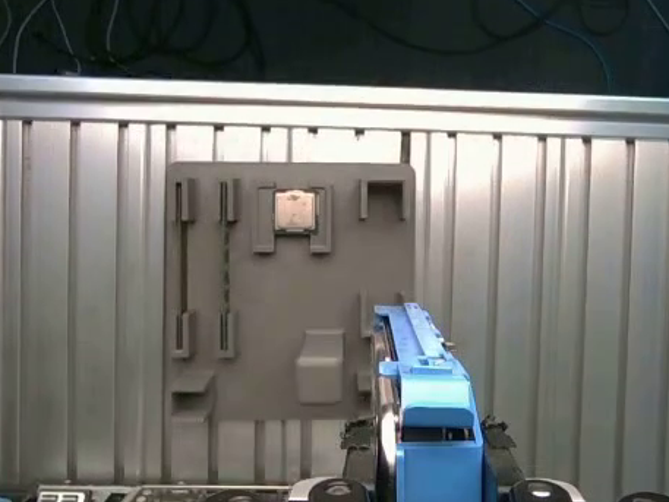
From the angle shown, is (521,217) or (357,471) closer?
(357,471)

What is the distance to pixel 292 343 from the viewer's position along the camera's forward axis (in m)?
0.50

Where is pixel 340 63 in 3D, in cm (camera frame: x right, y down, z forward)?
(1.5, -42.5, 130.6)

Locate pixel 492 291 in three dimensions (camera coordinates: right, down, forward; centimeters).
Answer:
(13.9, 3.6, 49.8)

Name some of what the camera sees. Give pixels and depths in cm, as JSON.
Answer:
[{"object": "processor chip", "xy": [294, 211], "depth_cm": 47.9}, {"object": "ribbed metal table", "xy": [644, 322], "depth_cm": 49.5}, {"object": "disk", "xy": [429, 414], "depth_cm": 13.5}, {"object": "grey parts tray", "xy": [286, 291], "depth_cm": 49.6}]

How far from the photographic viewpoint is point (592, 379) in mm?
498

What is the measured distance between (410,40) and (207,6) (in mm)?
464

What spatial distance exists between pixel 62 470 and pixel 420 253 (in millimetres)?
359

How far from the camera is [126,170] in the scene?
1.651ft

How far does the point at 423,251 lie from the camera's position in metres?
0.50

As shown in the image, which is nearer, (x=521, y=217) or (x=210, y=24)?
(x=521, y=217)

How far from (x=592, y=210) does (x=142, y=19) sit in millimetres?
1164

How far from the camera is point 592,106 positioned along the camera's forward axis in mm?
486

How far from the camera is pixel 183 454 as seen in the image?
0.51 meters

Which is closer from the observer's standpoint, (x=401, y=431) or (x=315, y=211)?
(x=401, y=431)

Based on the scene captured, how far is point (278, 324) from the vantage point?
1.632 feet

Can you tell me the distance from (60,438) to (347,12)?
3.561 ft

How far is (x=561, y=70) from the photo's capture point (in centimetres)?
130.0
